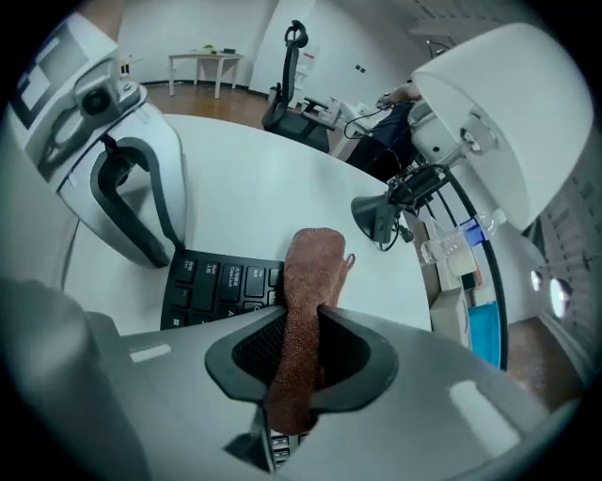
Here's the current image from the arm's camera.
Estimate the true distance between the keys at x=212, y=283 and the cloth at x=309, y=272. Roughly is fine.
roughly 79 mm
How far is the keys at x=212, y=283 from me, looking through this camera? Roughly is fine.
roughly 99 mm
What distance is the cloth at x=309, y=272 from the camera at? Roughly is fine.
roughly 107 mm
depth of the spot at x=276, y=304
Roughly is fine.
roughly 110 mm
Distance from camera to the spot at x=294, y=334: does it exceed 130 mm? (yes/no)
no
